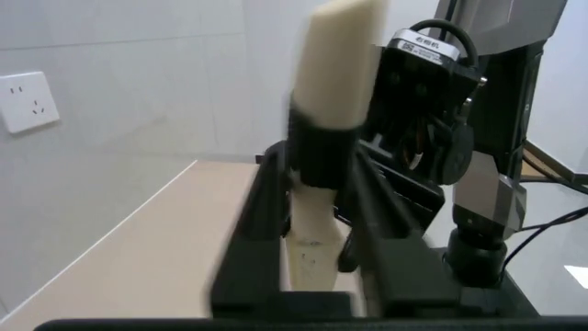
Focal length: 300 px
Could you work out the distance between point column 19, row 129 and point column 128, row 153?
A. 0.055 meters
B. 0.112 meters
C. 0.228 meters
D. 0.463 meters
C
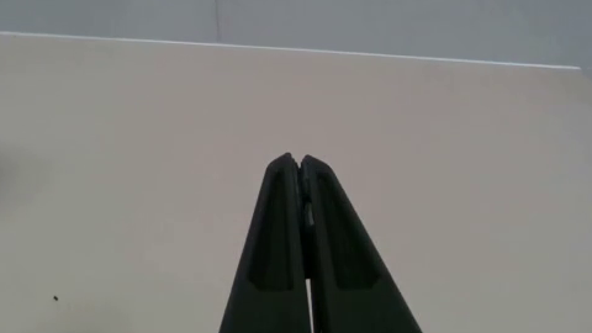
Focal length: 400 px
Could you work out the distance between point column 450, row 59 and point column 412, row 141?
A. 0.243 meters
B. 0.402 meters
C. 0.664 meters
A
